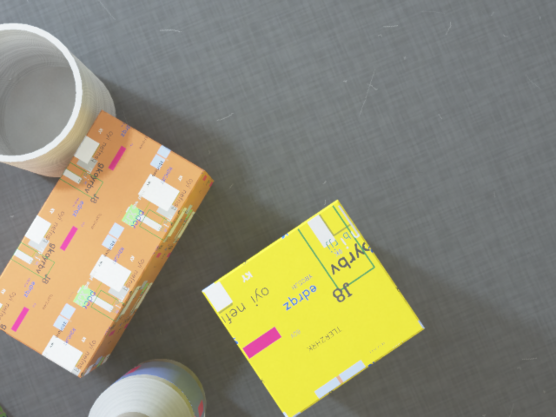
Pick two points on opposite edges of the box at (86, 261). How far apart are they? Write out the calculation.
True span ≈ 13.0 cm
Edges: (34, 349), (158, 143)
Apparent span = √((158 - 34)² + (349 - 143)²) = 240 px
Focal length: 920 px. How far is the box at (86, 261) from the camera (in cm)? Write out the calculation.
Depth = focal length × true span / apparent span = 920 × 13.0 / 240 = 49.8 cm
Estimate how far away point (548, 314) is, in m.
0.572
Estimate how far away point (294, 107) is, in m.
0.578
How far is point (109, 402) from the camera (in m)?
0.475
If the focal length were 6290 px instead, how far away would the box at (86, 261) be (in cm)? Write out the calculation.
Depth = focal length × true span / apparent span = 6290 × 13.0 / 240 = 340.7 cm
